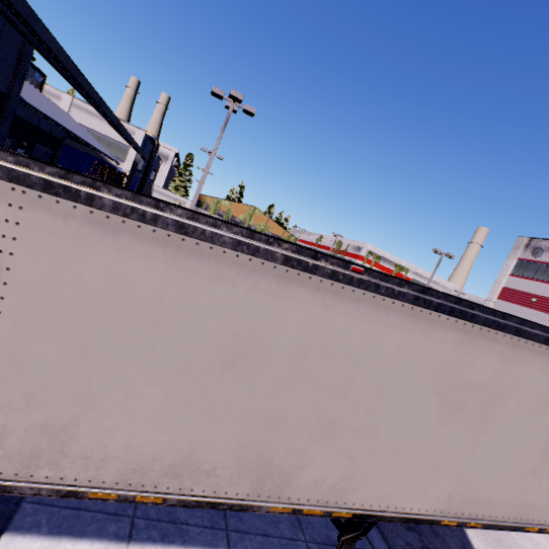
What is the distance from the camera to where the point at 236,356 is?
3034 mm

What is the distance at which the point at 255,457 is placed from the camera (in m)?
3.30

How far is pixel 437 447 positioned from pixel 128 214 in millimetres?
4254

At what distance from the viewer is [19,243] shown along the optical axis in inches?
94.8

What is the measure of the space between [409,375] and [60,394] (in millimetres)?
3446

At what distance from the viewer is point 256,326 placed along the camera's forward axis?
3.03 meters

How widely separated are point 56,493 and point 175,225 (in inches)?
105

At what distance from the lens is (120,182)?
25.3 m

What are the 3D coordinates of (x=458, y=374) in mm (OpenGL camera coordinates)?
(2102, -1150, -3768)

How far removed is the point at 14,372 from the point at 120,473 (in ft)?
4.37

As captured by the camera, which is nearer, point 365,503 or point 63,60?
point 365,503

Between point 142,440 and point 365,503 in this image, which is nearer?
point 142,440

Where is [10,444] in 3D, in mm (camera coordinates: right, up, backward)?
(-2265, -1457, -2662)

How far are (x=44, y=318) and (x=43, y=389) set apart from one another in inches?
24.8

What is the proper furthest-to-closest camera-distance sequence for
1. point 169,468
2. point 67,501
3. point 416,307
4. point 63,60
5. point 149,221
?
1. point 63,60
2. point 67,501
3. point 416,307
4. point 169,468
5. point 149,221

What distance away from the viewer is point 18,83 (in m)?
14.6

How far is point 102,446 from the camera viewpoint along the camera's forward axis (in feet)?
9.42

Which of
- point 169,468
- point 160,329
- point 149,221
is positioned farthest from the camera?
point 169,468

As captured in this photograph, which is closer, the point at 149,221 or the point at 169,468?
the point at 149,221

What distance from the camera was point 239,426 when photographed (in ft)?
10.5

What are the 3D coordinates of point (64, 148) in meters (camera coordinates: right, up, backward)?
(-23.83, 14.22, -36.21)

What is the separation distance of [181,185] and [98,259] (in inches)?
2669

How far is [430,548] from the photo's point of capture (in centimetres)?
606
